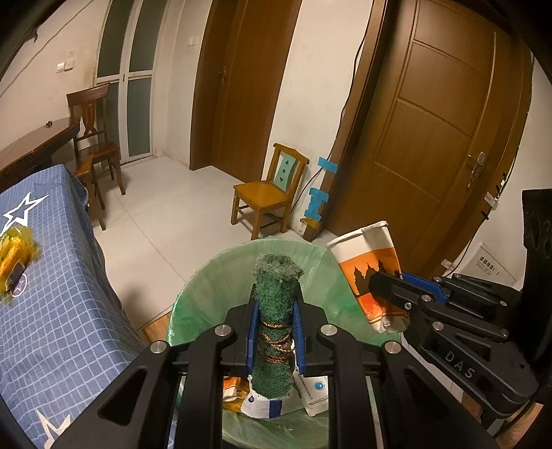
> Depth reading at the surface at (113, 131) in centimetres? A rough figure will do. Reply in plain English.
Maybe 144 cm.
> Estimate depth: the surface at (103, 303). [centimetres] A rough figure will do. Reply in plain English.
I'd estimate 15 cm.
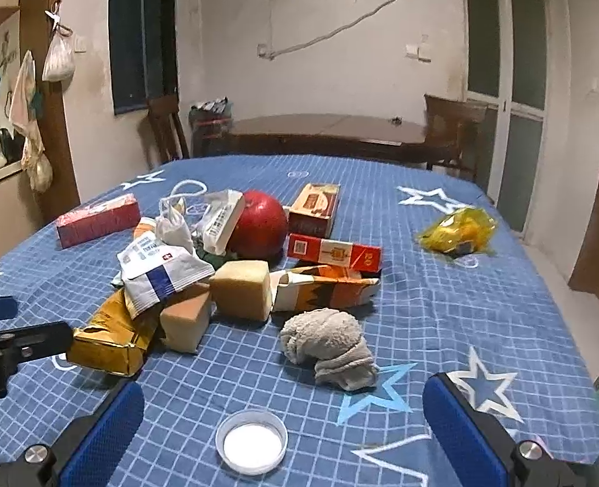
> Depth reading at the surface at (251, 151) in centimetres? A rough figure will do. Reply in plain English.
Maybe 123 cm.
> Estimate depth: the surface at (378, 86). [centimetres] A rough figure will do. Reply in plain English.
I'd estimate 202 cm.
